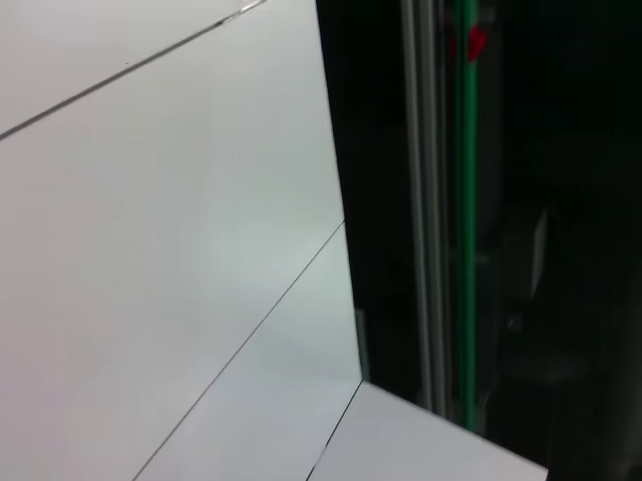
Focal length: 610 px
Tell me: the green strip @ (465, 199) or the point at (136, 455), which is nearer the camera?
point at (136, 455)
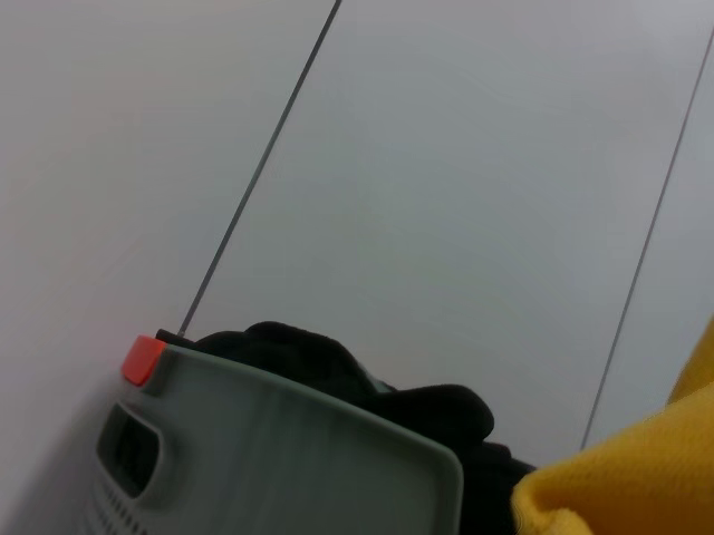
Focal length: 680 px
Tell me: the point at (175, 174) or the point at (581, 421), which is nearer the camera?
point at (175, 174)
